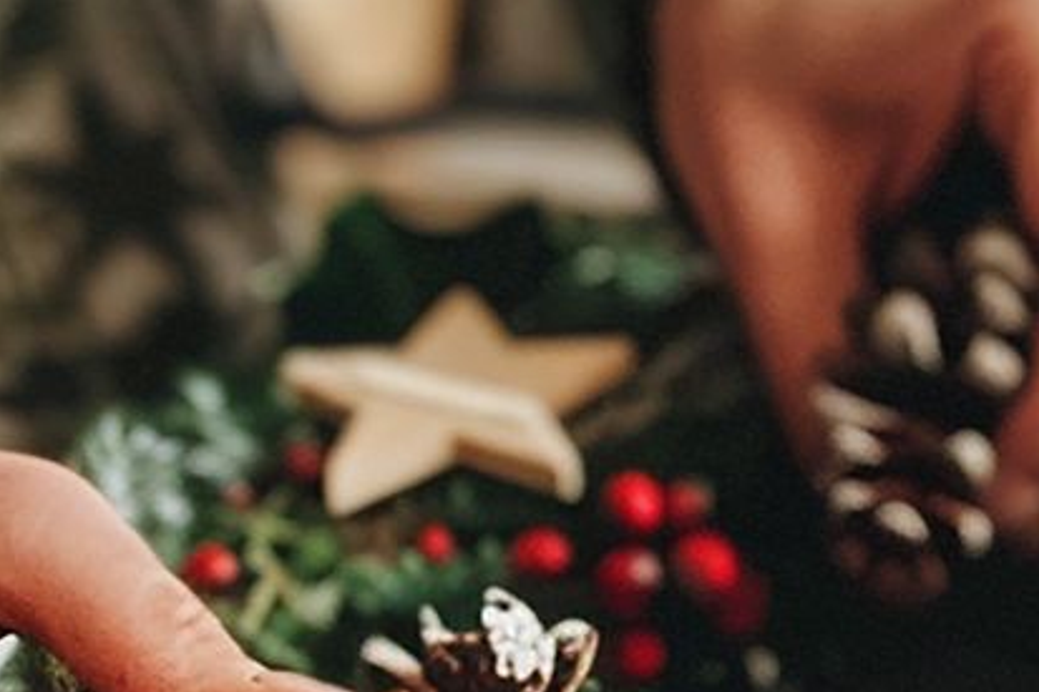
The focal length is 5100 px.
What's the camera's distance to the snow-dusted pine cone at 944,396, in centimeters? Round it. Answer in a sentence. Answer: That's 84 cm.
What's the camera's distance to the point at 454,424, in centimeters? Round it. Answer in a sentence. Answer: That's 85 cm.
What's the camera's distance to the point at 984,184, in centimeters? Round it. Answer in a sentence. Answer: That's 87 cm.
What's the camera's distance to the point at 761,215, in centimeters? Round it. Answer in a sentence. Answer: That's 89 cm.
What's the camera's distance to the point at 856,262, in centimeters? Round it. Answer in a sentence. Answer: That's 88 cm.
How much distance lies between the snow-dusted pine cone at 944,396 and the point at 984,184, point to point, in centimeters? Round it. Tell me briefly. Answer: approx 5 cm
